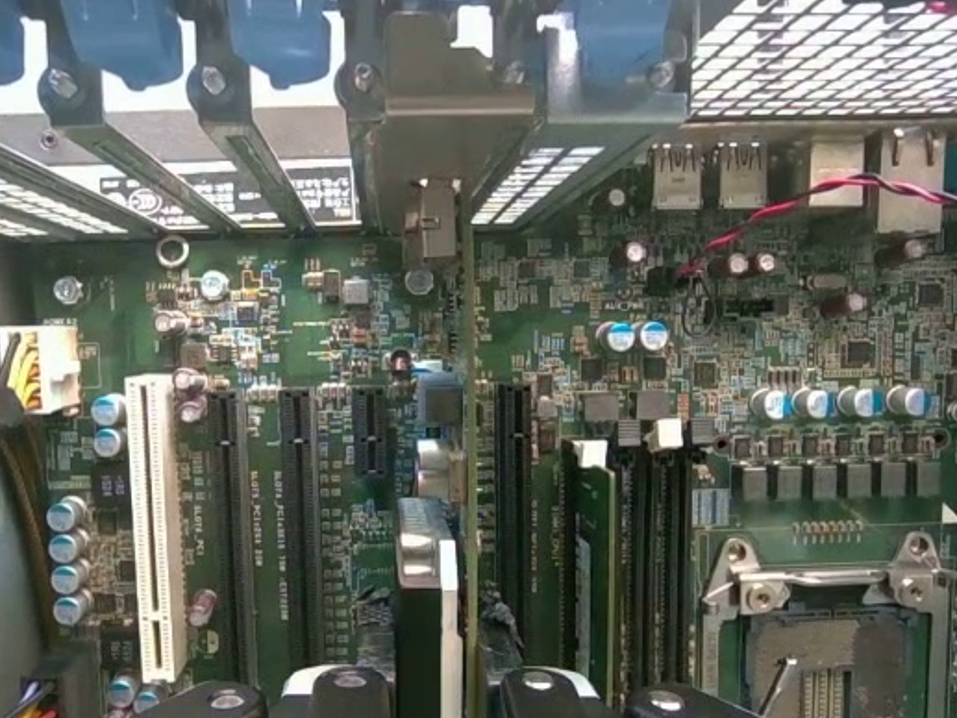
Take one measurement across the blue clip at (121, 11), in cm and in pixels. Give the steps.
Real size ≈ 1.2 cm
Opposite edges: (68, 25), (170, 0)
Size in pixels = sqrt((170 - 68)^2 + (25 - 0)^2) = 105 px
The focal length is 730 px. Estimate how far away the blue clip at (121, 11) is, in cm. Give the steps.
Depth = focal length * real size / size in pixels = 730 * 1.2 / 105 = 8.3 cm
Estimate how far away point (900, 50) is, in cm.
13.1
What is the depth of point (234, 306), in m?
0.209
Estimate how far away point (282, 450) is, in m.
0.212
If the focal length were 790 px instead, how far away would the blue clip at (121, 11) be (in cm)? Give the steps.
Depth = focal length * real size / size in pixels = 790 * 1.2 / 105 = 9.0 cm
